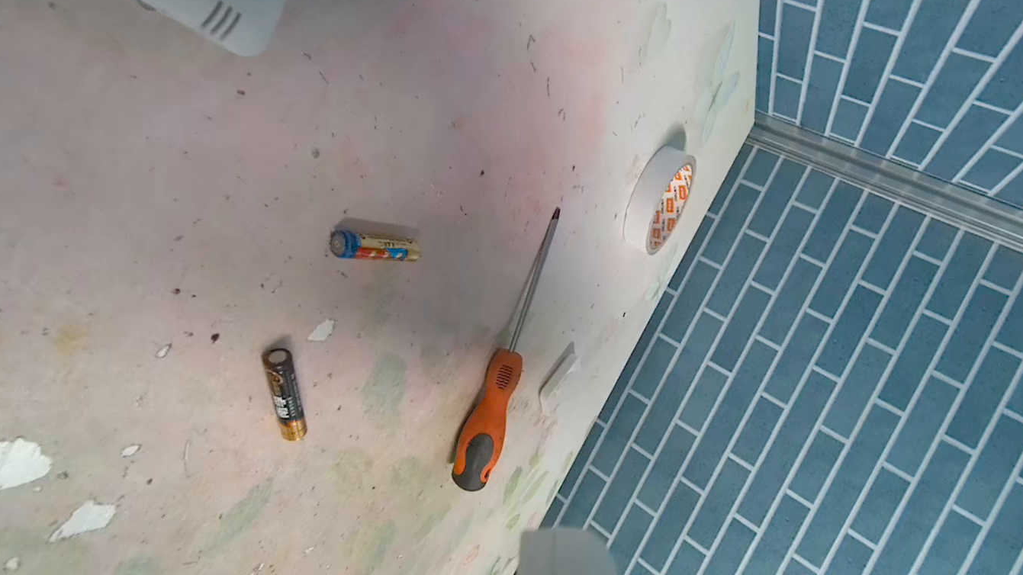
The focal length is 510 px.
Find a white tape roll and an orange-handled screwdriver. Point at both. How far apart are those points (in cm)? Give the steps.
White tape roll: at (651, 201), depth ~ 44.8 cm
Orange-handled screwdriver: at (483, 433), depth ~ 36.4 cm
Gap across the image ~ 21.6 cm
Depth gap = 44.8 - 36.4 = 8.4 cm
Straight-line distance = sqrt(gap across the image**2 + depth gap**2) = sqrt(21.6**2 + 8.4**2) = 23.2 cm
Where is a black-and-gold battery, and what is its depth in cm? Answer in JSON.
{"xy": [279, 367], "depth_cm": 20.2}
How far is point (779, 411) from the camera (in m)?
0.709
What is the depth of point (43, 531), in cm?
16.2
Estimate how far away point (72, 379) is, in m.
0.150
